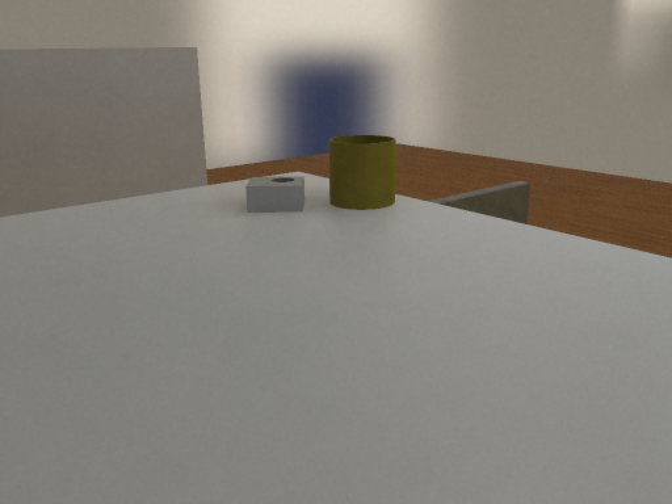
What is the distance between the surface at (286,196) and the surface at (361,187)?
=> 0.087 meters
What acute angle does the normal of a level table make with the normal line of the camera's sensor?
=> 72 degrees
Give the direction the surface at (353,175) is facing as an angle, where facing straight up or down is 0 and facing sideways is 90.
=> 90 degrees
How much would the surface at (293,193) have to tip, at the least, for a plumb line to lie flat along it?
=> 0 degrees
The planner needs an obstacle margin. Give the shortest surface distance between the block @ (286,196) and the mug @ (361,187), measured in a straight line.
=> 0.031 meters
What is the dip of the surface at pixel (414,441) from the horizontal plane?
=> 0 degrees
